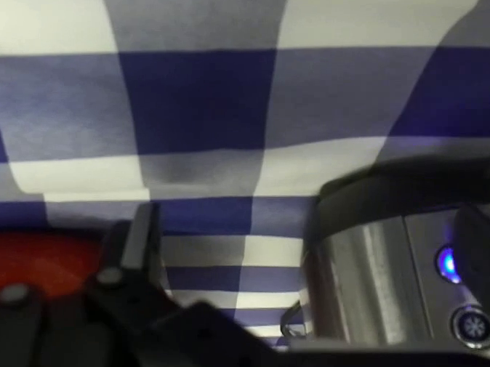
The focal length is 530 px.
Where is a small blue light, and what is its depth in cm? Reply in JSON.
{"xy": [448, 264], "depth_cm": 16.6}
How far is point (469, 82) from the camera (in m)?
0.157
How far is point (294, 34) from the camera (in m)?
0.137
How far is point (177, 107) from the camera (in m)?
0.163
